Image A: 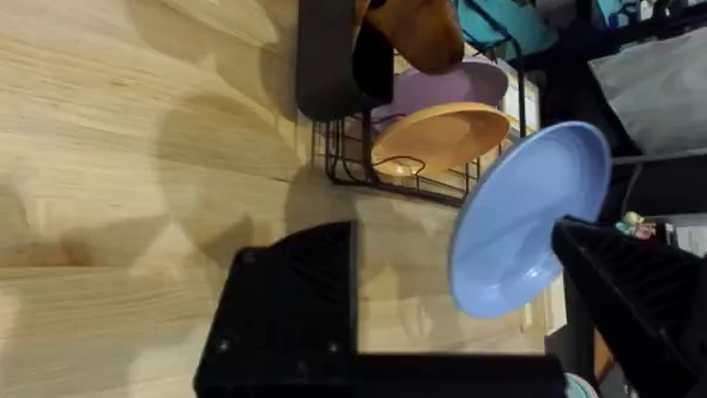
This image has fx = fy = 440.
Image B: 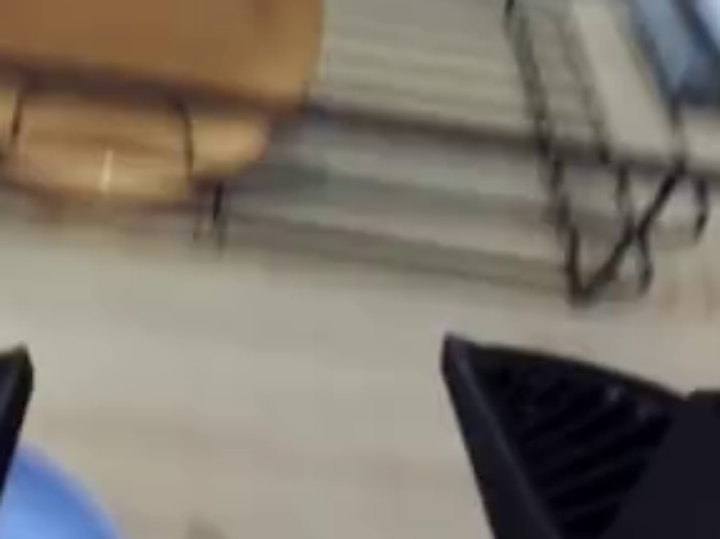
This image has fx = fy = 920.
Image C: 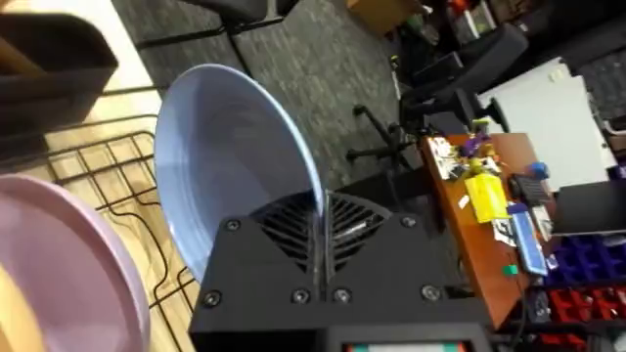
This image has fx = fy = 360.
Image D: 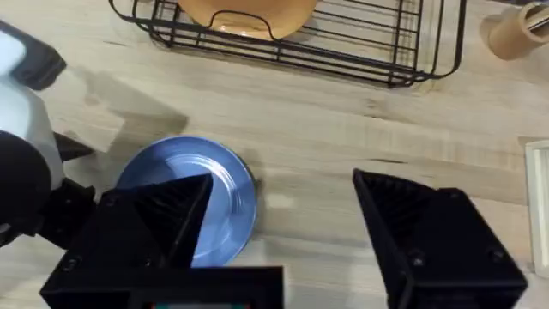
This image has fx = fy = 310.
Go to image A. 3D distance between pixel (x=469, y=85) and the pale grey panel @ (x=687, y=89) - 70.2 in.
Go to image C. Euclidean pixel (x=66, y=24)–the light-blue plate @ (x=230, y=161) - 7.2 in.
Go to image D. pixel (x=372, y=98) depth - 17.6 in.
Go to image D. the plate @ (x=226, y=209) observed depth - 16.1 in.
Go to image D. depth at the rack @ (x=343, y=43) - 17.9 in.
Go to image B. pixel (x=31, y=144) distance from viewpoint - 15.4 in.
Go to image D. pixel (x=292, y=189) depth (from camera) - 16.6 in.
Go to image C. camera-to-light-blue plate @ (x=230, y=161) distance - 8.9 in.
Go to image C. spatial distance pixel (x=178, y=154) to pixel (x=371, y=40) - 122.2 in.
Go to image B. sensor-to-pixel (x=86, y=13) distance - 15.1 in.
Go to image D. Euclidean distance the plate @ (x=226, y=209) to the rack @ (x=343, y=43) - 11.3 in.
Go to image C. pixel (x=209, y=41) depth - 69.0 in.
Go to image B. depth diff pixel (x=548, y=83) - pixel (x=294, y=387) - 7.7 in.
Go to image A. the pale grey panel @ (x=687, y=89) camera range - 70.6 in.
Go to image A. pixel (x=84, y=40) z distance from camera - 13.5 in.
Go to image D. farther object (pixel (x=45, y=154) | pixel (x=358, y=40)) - Pixel (x=358, y=40).
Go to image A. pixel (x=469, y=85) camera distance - 21.5 in.
